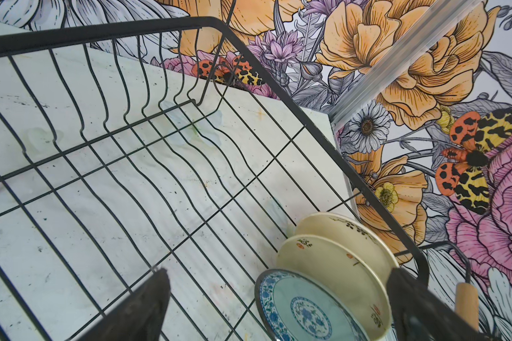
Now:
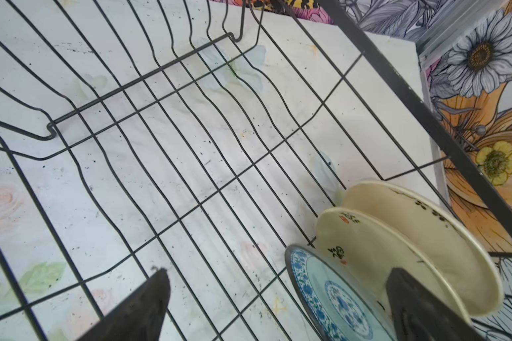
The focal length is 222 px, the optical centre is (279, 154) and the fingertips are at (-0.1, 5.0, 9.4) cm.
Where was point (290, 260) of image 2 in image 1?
[259, 290]
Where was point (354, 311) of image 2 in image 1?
[317, 316]
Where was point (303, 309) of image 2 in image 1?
[271, 336]
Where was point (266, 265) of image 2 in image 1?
[237, 301]
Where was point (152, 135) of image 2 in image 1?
[122, 187]
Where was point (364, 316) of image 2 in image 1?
[325, 316]
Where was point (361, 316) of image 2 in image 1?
[322, 318]
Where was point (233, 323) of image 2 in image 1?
out of view
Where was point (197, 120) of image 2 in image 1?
[168, 172]
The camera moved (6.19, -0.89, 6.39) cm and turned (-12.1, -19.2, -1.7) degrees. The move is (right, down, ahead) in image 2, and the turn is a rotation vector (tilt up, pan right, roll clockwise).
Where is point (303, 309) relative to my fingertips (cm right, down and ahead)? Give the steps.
In image 1: (271, 336)
Lens distortion: small
Without the rotation = (271, 336) rotated by (12.1, 19.2, 1.7) degrees = (339, 274)
Shift in x = 339 - 303 = 36 px
Pixels from centre = 339 - 279 = 60 px
Depth = (focal length * move right - pixels from centre * move ahead) / shift = (222 * 6.19 - 60 * 6.39) / 36 = (1374.18 - 383.4) / 36 = 990.78 / 36 = 27.5 cm
Right of the camera ~ 2.9 cm
Down from the camera ~ 17.9 cm
From the fingertips = (right, down, depth) - fingertips = (2.9, 17.9, 27.5) - (-0.1, 5.0, 9.4) = (3.0, 12.9, 18.1) cm
Between the fingers? no
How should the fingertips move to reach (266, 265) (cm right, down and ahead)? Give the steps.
In image 1: (237, 301)
Lens distortion: small
Without the rotation = (237, 301) rotated by (12.1, 19.2, 1.7) degrees = (310, 240)
Shift in x = 310 - 266 = 44 px
Pixels from centre = 310 - 279 = 31 px
Depth = (focal length * move right - pixels from centre * move ahead) / shift = (222 * 6.19 - 31 * 6.39) / 44 = (1374.18 - 198.09) / 44 = 1176.09 / 44 = 26.7 cm
Right of the camera ~ -1.5 cm
Down from the camera ~ 12.4 cm
From the fingertips = (right, down, depth) - fingertips = (-1.5, 12.4, 26.7) - (-0.1, 5.0, 9.4) = (-1.4, 7.4, 17.3) cm
Between the fingers? no
